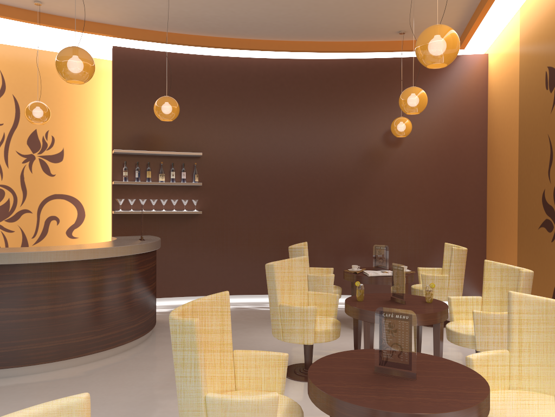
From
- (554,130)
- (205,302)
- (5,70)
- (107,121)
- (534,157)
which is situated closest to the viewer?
(205,302)

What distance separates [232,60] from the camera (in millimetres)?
7453

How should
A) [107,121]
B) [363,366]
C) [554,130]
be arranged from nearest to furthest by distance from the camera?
[363,366], [554,130], [107,121]

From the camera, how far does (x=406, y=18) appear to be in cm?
639

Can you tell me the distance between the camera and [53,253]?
4.28 m

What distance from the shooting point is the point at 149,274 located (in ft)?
17.7

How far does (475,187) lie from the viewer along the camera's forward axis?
7275 millimetres

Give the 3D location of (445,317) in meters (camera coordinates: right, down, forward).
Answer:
(1.37, 0.89, 3.91)

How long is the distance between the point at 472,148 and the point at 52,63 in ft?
21.2

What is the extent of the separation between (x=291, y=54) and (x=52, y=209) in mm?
4373

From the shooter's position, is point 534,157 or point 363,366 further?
point 534,157

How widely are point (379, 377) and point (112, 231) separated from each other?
5.48 metres

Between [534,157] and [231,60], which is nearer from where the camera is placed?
[534,157]

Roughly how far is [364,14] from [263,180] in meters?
2.79

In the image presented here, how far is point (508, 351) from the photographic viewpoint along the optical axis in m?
2.83

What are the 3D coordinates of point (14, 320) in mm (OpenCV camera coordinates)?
(-2292, 970, 4187)

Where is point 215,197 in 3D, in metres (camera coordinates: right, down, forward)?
(-0.95, -0.17, 7.43)

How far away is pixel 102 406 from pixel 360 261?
4762mm

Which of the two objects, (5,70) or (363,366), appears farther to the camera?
(5,70)

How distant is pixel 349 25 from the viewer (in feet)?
21.8

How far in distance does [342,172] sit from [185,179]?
2.43 meters

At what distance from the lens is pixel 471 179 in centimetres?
729

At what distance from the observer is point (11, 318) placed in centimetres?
418
